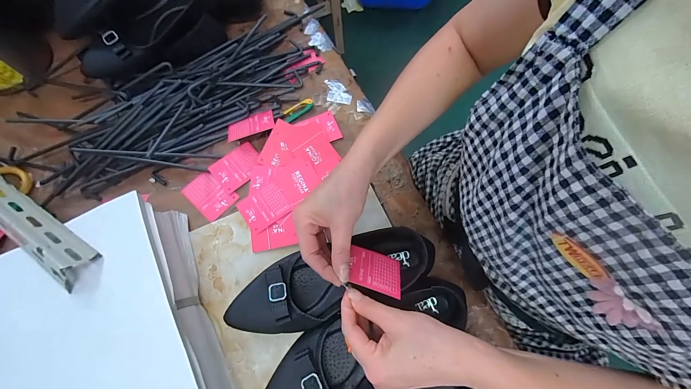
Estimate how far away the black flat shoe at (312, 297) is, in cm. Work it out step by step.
Opposite edges: (226, 323), (426, 238)
Real span parallel to the image plane ≈ 26.9 cm
Apparent span = sqrt((426 - 226)^2 + (323 - 238)^2) = 217 px
Focal length ≈ 290 px
Depth = focal length * real span / apparent span = 290 * 26.9 / 217 = 35.9 cm
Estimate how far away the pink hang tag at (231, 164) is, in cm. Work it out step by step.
Opposite edges: (217, 181), (258, 152)
Real span parallel to the image plane ≈ 7.7 cm
Apparent span = sqrt((258 - 217)^2 + (181 - 152)^2) = 50 px
Depth = focal length * real span / apparent span = 290 * 7.7 / 50 = 44.7 cm
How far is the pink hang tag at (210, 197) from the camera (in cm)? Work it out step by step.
Opposite edges: (194, 178), (226, 210)
Real span parallel to the image plane ≈ 6.7 cm
Apparent span = sqrt((226 - 194)^2 + (210 - 178)^2) = 45 px
Depth = focal length * real span / apparent span = 290 * 6.7 / 45 = 43.2 cm
